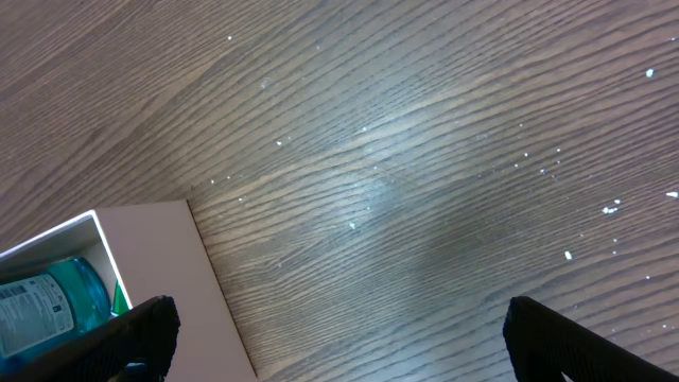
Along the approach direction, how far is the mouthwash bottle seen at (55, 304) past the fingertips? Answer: 16.4 centimeters
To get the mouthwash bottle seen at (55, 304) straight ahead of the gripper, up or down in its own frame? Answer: down
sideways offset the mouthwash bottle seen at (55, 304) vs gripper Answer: left by 25.5 centimeters
